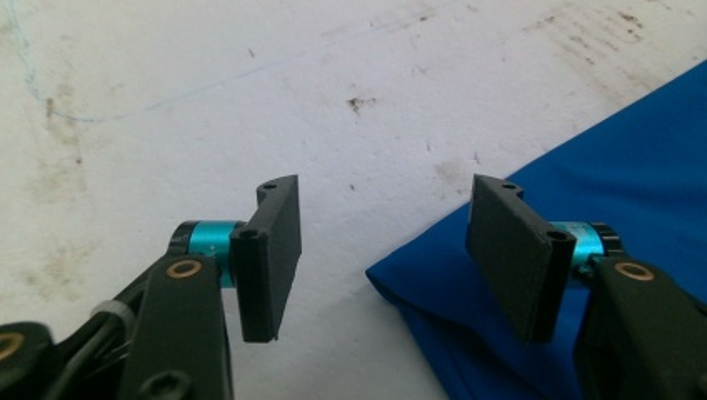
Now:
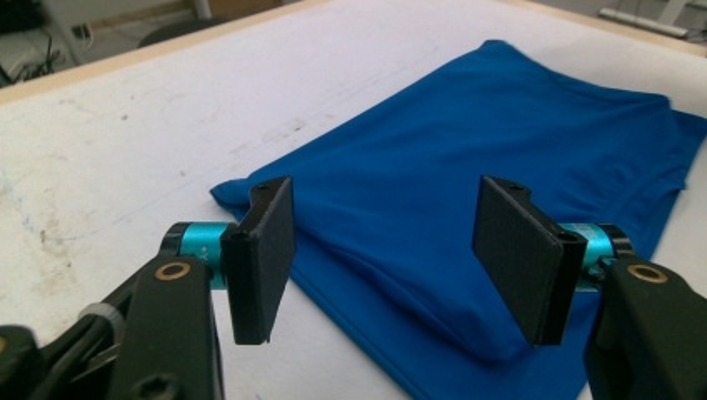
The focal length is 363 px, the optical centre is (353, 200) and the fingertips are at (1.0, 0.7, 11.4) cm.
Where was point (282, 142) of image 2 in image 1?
[399, 34]
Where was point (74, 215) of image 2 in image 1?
[95, 85]
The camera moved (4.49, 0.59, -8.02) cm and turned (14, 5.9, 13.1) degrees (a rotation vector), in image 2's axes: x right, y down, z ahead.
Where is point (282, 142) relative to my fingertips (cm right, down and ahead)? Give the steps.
Same point in image 1: (399, 34)
Lens distortion: small
With the camera's turn undone = (399, 34) rotated by (-14, -5.9, -13.1) degrees = (333, 131)
Parallax in x = 333 - 282 = 51 px
Pixels from centre = 333 - 353 = -20 px
Depth = (focal length * move right - pixels from centre * move ahead) / parallax = (363 * 4.49 - (-20) * (-8.02)) / 51 = (1629.87 - 160.4) / 51 = 1469.47 / 51 = 28.8 cm
Right of the camera = (x - centre x) * depth / focal length = (282 - 353) * 28.8 / 363 = -5.6 cm
Down from the camera = (y - centre y) * depth / focal length = (142 - 200) * 28.8 / 363 = -4.6 cm
Offset = (right, down, depth) - fingertips = (-5.6, -4.6, 28.8) - (1.0, 0.7, 11.4) = (-6.6, -5.3, 17.4) cm
Between the fingers? no
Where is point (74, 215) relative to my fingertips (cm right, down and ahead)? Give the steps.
Same point in image 1: (95, 85)
Lens distortion: small
With the camera's turn undone = (95, 85) rotated by (-14, -5.9, -13.1) degrees = (32, 239)
Parallax in x = 32 - 74 = -42 px
Pixels from centre = 32 - 353 = -321 px
Depth = (focal length * move right - pixels from centre * move ahead) / parallax = (363 * 4.49 - (-321) * (-8.02)) / (-42) = (1629.87 - 2574.42) / (-42) = -944.55 / (-42) = 22.5 cm
Right of the camera: about -17.5 cm
Down from the camera: about 1.0 cm
Offset = (right, down, depth) - fingertips = (-17.5, 1.0, 22.5) - (1.0, 0.7, 11.4) = (-18.5, 0.3, 11.1) cm
Between the fingers? no
